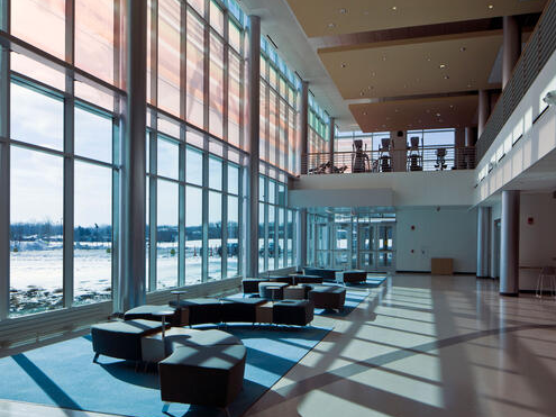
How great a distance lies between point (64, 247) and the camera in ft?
27.9

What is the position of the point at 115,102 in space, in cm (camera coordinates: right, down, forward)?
(-327, -212, 960)

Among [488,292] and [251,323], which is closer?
[251,323]

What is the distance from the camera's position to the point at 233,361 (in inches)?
181

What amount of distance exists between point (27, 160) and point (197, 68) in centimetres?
592

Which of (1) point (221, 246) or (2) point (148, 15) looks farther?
(1) point (221, 246)

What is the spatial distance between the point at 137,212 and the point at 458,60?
11.9 metres

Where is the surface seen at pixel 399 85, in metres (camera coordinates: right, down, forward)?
(4.80, -4.84, 18.29)

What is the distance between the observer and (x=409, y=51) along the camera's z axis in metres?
14.9

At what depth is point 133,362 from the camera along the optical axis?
20.7 feet

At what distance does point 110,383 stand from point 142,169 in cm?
499

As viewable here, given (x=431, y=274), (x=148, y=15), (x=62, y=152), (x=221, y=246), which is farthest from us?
(x=431, y=274)

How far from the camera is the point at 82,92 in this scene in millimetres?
8887

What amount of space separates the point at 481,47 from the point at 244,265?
10.3m

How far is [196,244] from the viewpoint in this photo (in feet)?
42.0

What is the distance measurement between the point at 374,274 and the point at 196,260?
10.7 metres

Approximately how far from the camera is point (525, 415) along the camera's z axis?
14.4 ft

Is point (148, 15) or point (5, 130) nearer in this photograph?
point (5, 130)

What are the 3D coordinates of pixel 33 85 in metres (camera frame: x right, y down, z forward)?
(-4.07, -2.04, 8.00)

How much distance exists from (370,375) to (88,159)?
6485 millimetres

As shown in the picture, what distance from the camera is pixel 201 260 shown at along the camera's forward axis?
42.9 feet

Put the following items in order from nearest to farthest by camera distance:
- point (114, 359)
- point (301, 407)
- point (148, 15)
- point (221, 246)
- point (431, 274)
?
point (301, 407)
point (114, 359)
point (148, 15)
point (221, 246)
point (431, 274)

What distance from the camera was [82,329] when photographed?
27.6 feet
